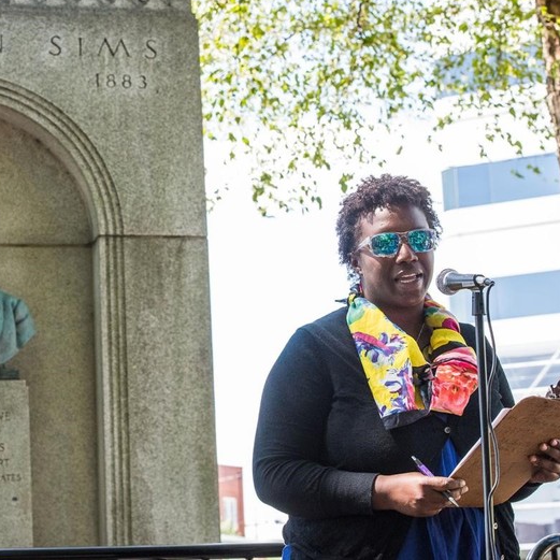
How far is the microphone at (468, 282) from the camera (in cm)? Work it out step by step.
Opposite edges: (437, 275), (493, 285)
Actual span across the view: about 16.7 cm
Span in the image = sqrt((493 - 437)^2 + (285 - 275)^2) = 57 px
Focal length: about 1510 px
Distance from the camera = focal length * actual span / span in the image = 1510 * 16.7 / 57 = 442.4 cm
